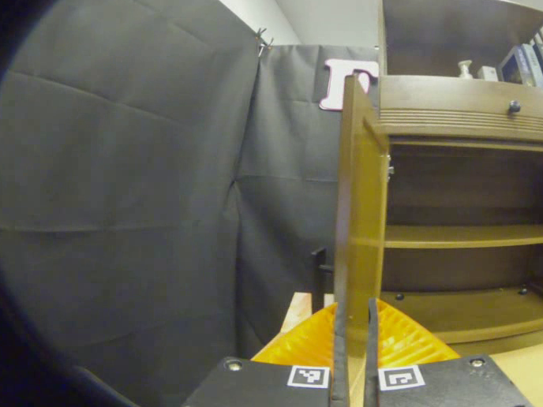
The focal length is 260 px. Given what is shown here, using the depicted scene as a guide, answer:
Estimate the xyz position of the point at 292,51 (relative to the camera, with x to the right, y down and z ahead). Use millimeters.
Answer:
(49, -962, 1197)

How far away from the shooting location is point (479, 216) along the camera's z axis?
62.5 centimetres

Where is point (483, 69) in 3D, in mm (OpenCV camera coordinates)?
(656, -509, 493)

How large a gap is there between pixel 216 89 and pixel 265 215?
65.0 centimetres

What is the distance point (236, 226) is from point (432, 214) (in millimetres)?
748

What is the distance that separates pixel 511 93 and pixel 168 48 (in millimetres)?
1116

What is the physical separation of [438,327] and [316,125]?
102.0 centimetres

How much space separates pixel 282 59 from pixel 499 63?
1.10 m

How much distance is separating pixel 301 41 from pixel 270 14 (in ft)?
2.75

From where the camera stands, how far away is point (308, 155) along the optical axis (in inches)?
42.41

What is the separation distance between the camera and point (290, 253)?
107.0 cm

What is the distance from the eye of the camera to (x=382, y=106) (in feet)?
1.45

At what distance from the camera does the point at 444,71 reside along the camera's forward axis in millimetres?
663

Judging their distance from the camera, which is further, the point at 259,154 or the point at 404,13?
the point at 259,154

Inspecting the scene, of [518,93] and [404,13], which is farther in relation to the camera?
[404,13]

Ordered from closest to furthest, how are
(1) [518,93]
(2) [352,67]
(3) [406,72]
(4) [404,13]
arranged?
(1) [518,93], (4) [404,13], (3) [406,72], (2) [352,67]

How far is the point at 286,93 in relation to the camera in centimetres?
114.3

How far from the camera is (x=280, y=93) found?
1.15 meters

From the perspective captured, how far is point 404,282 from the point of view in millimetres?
775

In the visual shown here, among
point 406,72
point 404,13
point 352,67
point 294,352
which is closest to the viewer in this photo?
point 294,352

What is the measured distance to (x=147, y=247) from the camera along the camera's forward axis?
739 mm

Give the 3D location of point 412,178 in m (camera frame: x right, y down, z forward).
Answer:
(0.453, -0.088, 0.723)

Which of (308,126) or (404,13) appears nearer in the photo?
(404,13)
